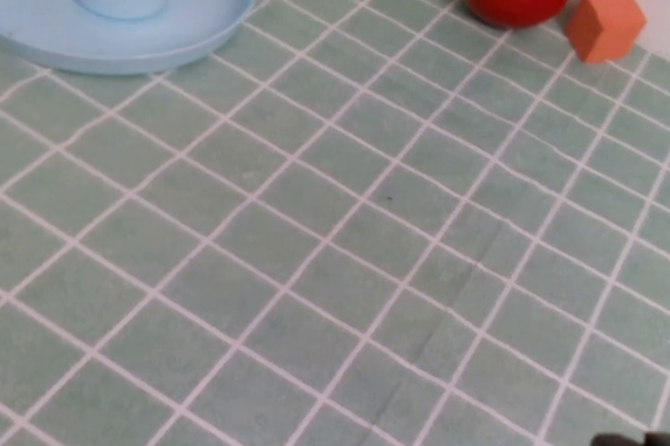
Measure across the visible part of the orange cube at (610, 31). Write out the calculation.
Actual size ≈ 5.1 cm
Edges: (565, 31), (641, 31)
Size in the image = 641 - 565 = 76 px
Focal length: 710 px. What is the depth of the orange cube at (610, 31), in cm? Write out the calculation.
Depth = focal length × actual size / size in the image = 710 × 5.1 / 76 = 47.6 cm
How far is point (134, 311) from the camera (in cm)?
31.8
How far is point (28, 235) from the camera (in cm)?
32.9
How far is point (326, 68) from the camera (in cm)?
44.4
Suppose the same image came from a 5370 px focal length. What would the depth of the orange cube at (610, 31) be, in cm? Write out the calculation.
Depth = focal length × actual size / size in the image = 5370 × 5.1 / 76 = 360.4 cm
